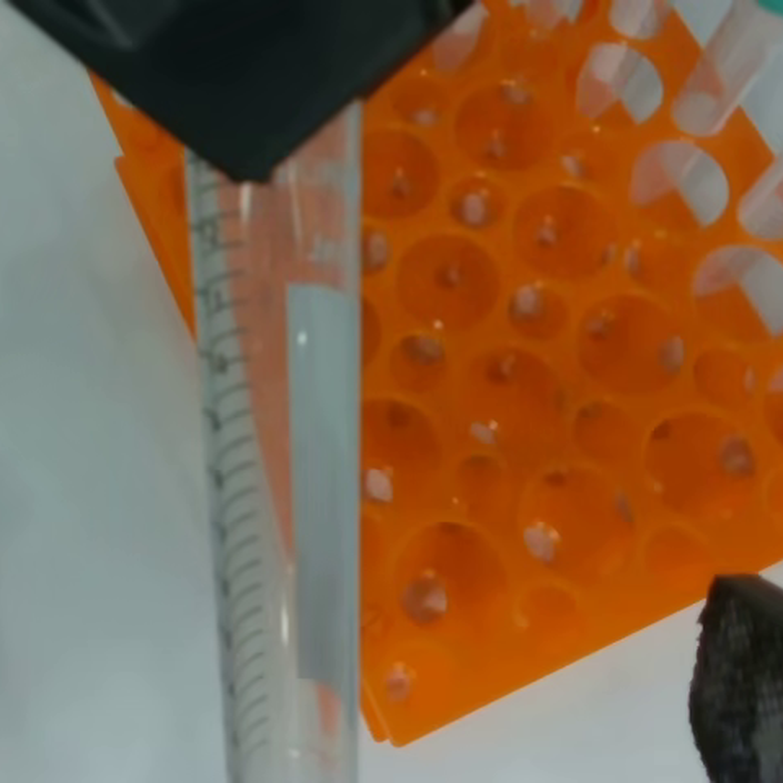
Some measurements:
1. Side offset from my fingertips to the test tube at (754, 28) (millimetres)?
Roughly 115 millimetres right.
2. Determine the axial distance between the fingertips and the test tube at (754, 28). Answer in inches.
Looks like 6.6 inches.
